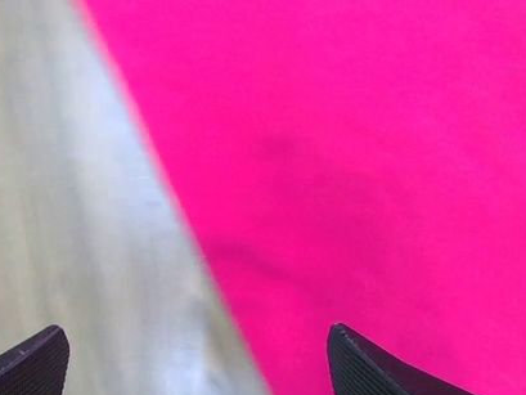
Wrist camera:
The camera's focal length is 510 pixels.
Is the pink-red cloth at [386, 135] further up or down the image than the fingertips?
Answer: Up.
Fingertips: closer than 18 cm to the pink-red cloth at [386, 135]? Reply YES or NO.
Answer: YES.
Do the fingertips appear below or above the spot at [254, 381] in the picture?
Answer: Above.
